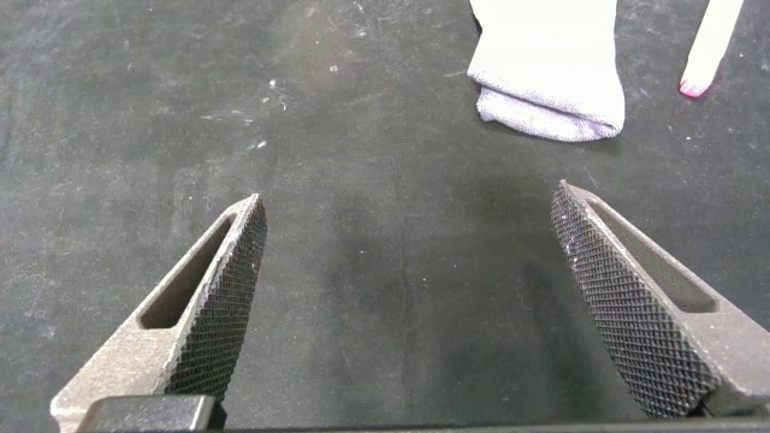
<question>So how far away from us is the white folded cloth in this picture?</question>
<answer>About 21.2 centimeters</answer>
